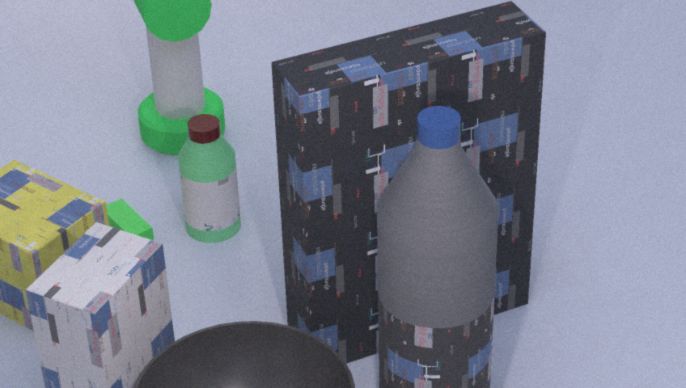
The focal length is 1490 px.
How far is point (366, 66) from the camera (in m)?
1.139
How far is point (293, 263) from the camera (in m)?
1.242
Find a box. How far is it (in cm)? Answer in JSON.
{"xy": [371, 134], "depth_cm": 115.8}
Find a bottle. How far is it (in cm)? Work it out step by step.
Position in the image: (436, 264)
Edges: (378, 246), (496, 246)
Size in pixels = 496 - 378 = 118 px
Physical size ≈ 8.5 cm
Distance = focal length × physical size / size in pixels = 1490 × 8.5 / 118 = 107.3 cm
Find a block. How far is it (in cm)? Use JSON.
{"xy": [128, 220], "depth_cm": 143.6}
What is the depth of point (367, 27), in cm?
174.2
